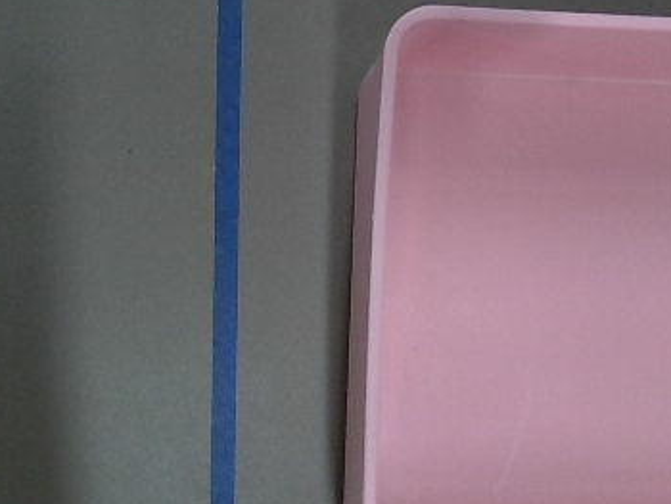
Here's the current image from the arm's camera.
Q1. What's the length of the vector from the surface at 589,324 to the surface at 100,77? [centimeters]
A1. Straight line: 23.0 centimeters.

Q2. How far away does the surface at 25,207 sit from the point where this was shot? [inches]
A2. Looks like 13.9 inches.

